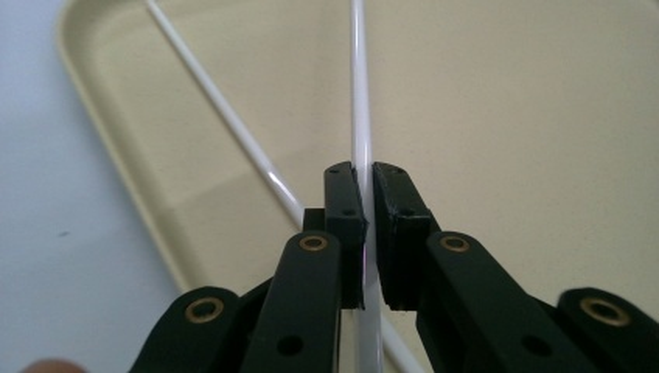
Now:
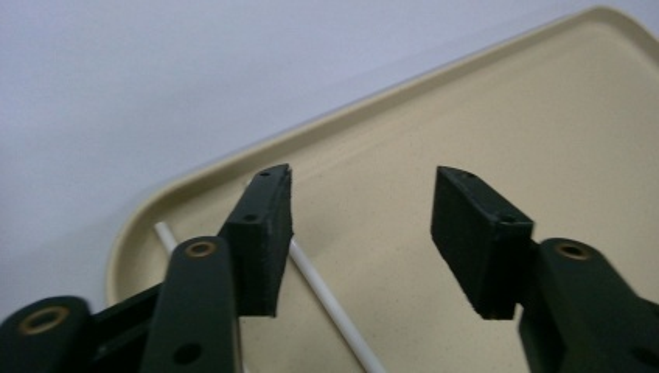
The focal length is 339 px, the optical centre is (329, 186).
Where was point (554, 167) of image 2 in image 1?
[483, 17]
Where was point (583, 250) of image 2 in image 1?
on the gripper
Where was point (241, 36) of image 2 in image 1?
out of view
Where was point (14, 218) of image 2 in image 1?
out of view
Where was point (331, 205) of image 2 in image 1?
[257, 16]
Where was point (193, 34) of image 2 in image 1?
out of view
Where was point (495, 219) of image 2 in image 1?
on the gripper
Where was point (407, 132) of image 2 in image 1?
out of view
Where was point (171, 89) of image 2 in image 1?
out of view
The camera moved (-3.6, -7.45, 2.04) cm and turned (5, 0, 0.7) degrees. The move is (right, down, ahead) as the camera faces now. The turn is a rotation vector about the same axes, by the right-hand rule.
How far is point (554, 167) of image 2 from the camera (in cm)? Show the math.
Match in image 1: (483, 17)
Lens distortion: small
Corrected for the turn = (483, 17) rotated by (-5, 0, -0.7) degrees = (475, 51)
Disparity in y = 51 - 167 = -116 px
Pixels from centre = 51 - 186 = -135 px
Depth = (focal length * move down - pixels from centre * move ahead) / disparity = (339 * (-7.45) - (-135) * 2.04) / (-116) = (-2525.55 - (-275.4)) / (-116) = -2250.15 / (-116) = 19.4 cm
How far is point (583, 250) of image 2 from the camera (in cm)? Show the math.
Match in image 1: it moves with the camera, so can't triangulate
Depth by eye ≈ 6.9 cm
